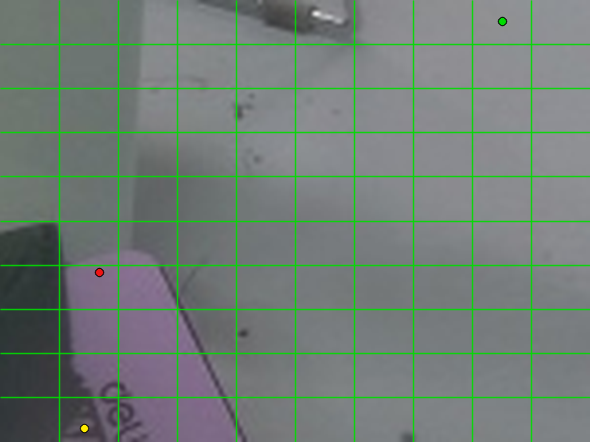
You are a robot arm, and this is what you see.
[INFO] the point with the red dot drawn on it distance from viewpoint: 180 mm
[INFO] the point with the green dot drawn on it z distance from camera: 292 mm
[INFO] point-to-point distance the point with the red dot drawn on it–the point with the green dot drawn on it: 178 mm
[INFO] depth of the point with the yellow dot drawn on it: 152 mm
